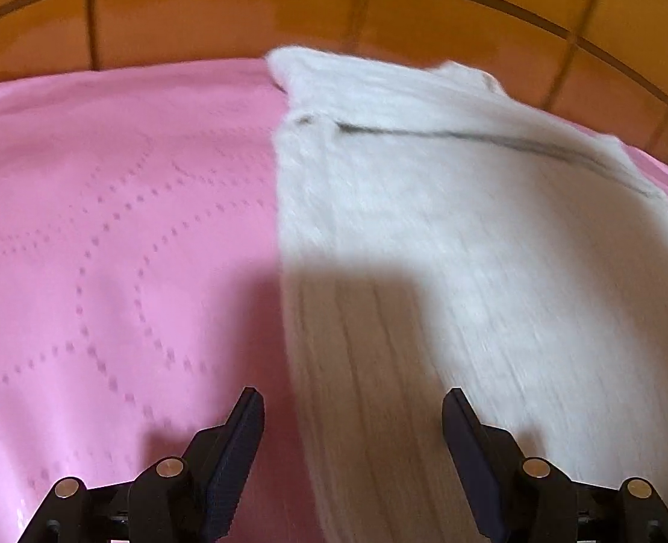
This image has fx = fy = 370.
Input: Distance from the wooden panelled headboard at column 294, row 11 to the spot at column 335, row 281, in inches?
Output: 18.4 in
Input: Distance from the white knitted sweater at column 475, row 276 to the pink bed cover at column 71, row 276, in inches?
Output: 8.7 in
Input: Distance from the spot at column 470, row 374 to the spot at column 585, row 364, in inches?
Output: 3.0 in
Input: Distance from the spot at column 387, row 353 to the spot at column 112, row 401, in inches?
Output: 4.7 in
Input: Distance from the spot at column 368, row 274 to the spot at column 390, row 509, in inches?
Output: 4.4 in
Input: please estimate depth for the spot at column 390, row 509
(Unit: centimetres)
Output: 11.0 cm
